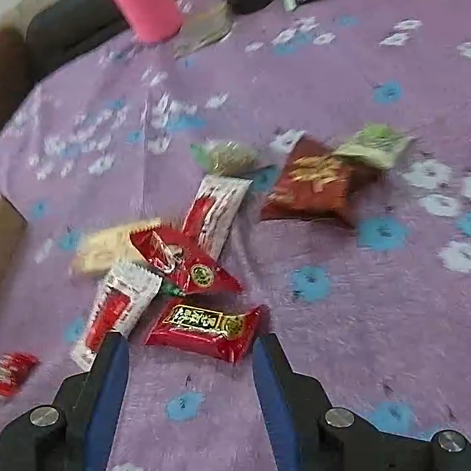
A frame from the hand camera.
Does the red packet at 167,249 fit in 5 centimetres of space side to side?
yes
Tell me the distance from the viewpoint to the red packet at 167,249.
about 21.4 centimetres
